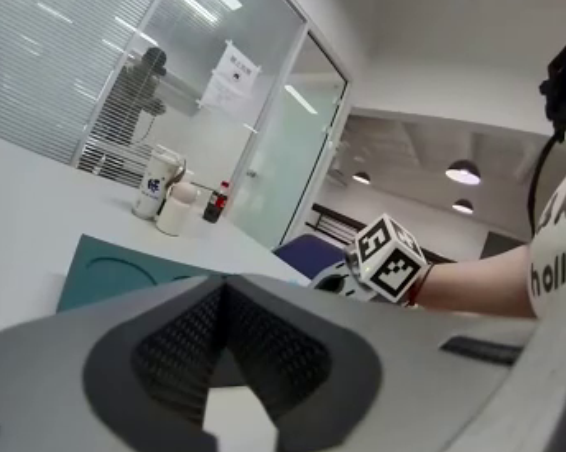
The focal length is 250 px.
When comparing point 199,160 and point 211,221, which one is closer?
point 211,221

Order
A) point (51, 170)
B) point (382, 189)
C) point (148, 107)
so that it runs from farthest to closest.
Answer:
point (382, 189), point (148, 107), point (51, 170)

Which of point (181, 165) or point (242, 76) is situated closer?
point (181, 165)

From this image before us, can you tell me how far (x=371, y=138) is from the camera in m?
5.386

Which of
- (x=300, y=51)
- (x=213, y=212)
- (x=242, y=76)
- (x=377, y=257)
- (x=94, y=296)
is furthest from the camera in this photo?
(x=300, y=51)

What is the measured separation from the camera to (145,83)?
3.303 feet

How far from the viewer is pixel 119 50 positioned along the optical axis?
823 mm

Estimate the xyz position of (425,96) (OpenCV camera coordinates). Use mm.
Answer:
(1453, -1140, 2148)

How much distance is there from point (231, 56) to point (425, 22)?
8.250 ft

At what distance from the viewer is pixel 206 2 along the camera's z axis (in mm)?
1015

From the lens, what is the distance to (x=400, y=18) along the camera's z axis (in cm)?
235.3

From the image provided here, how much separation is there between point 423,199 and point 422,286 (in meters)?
5.323

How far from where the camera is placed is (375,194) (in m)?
5.492

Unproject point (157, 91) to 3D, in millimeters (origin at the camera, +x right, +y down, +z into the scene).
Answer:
(-665, -718, 1075)

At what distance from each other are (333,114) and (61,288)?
271.2 centimetres

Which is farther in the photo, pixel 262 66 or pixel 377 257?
pixel 262 66

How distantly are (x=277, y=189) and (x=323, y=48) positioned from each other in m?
1.398

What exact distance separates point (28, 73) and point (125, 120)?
555mm

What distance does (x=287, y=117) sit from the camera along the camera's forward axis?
1.970m

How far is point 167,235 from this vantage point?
22.66 inches

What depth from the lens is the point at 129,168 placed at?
45.65 inches

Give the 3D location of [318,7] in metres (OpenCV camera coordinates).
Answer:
(0.447, -1.875, 1.695)

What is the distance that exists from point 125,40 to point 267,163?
140.5cm
